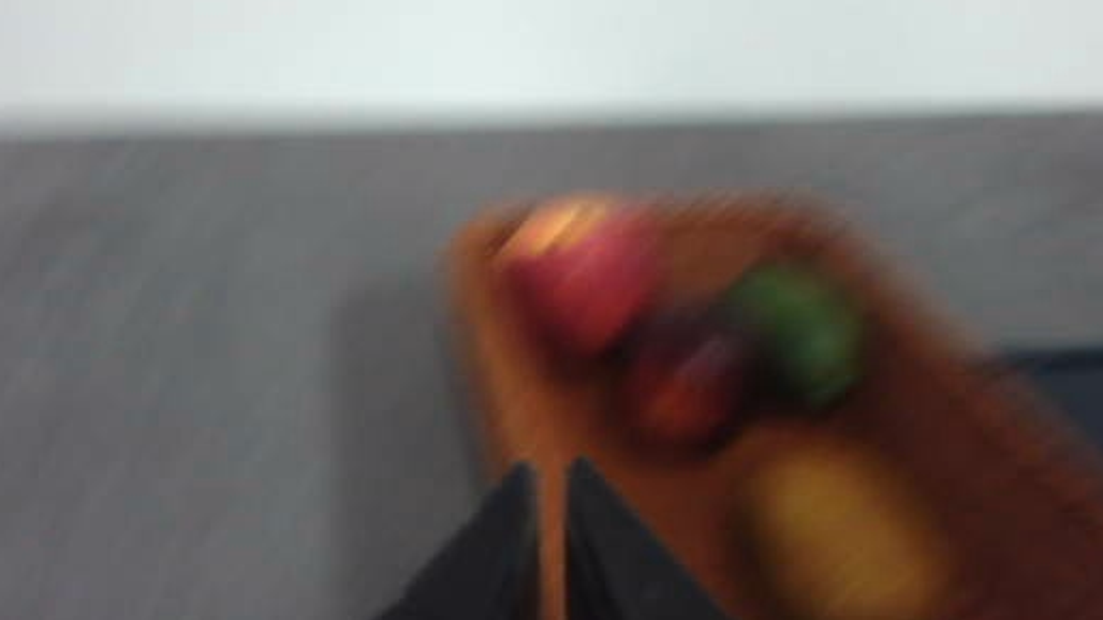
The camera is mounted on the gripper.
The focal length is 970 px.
closer to camera: the green fruit at (x=801, y=320) or the brown wicker basket?
=> The brown wicker basket.
Am I right that the red apple at (x=687, y=382) is wider than 10 cm? Answer yes or no.
=> No.
Find the depth of the red apple at (x=687, y=382). In centimetres, please. A rough figure will do.
=> 37 cm.
Quick check: how far is the red apple at (x=687, y=382) from the green fruit at (x=801, y=320)? In centimetres, please. A rough figure will do.
=> 7 cm.
